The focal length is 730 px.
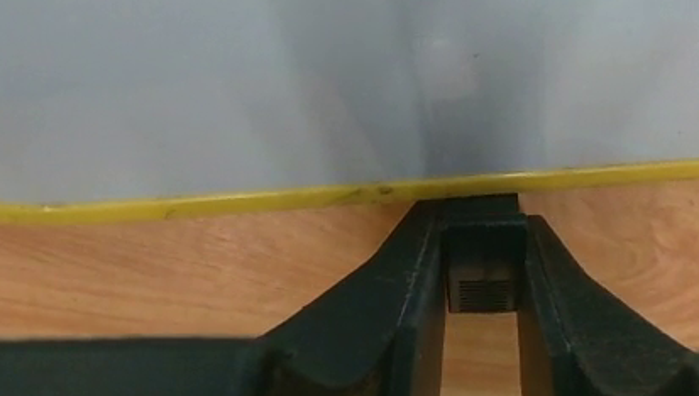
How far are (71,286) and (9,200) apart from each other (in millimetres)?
21

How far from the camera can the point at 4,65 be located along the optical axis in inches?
5.39

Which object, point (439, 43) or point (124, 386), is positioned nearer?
point (124, 386)

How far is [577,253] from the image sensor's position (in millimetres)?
152

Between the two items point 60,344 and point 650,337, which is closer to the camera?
point 60,344

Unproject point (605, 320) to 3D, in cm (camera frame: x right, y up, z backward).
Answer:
(3.1, -1.5, -8.6)

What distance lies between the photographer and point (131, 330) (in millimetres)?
161

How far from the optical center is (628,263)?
152 millimetres

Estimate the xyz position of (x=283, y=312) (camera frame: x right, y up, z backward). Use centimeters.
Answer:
(-1.3, -2.3, -15.9)

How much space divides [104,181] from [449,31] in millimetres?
75

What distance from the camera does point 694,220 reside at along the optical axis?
0.15 m

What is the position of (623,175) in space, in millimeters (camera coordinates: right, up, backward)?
(58, 5, -147)

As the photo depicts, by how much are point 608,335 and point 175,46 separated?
87mm

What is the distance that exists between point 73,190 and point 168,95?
0.03 meters

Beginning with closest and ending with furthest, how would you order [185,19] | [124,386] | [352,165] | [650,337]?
[124,386], [650,337], [185,19], [352,165]

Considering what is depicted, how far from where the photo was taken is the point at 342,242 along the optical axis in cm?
15.5

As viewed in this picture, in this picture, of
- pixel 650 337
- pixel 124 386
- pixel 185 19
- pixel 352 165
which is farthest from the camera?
pixel 352 165

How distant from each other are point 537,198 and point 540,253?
0.134ft

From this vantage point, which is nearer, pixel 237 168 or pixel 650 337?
pixel 650 337

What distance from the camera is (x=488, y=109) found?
13.9 cm

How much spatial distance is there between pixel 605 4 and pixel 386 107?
0.147 feet

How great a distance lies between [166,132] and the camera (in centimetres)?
14.6

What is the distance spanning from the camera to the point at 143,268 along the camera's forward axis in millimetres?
158
